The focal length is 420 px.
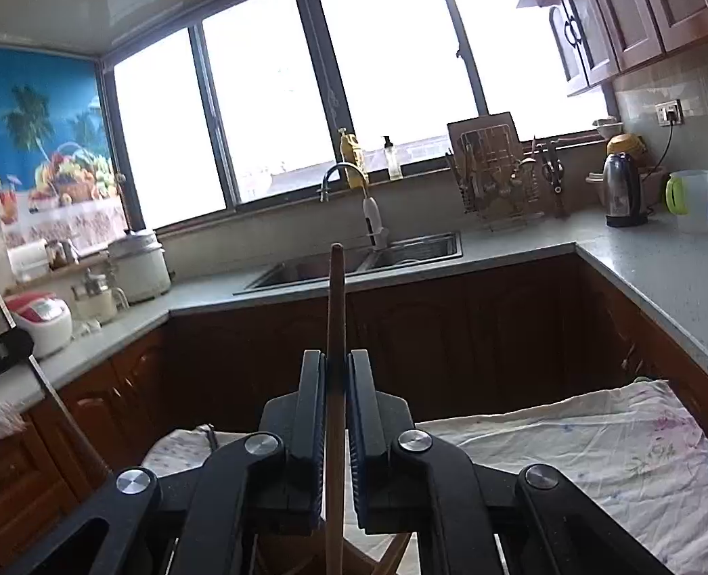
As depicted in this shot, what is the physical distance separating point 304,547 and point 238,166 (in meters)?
2.06

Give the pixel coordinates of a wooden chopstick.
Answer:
[337,291]

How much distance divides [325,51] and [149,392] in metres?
1.68

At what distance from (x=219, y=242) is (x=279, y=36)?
1.11 meters

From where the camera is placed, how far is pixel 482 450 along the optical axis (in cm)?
48.7

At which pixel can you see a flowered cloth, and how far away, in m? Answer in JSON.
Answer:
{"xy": [627, 473], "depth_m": 0.361}

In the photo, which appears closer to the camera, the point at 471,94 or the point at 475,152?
the point at 475,152

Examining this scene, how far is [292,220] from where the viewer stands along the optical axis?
6.332 feet

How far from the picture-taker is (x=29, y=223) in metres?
1.49

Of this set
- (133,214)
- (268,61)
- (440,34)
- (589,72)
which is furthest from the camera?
(133,214)

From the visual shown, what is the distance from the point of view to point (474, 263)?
46.95 inches

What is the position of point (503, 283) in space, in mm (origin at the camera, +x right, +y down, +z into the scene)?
(446, -6, 1192)

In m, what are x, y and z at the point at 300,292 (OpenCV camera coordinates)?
(-0.171, 0.017, 1.325)

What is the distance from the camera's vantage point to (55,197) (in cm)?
165.9

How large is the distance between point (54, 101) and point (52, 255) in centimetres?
87.7

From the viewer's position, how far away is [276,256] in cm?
199.7

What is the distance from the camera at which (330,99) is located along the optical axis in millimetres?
1821

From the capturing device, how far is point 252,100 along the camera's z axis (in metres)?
1.93

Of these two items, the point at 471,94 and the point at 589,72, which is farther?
the point at 471,94
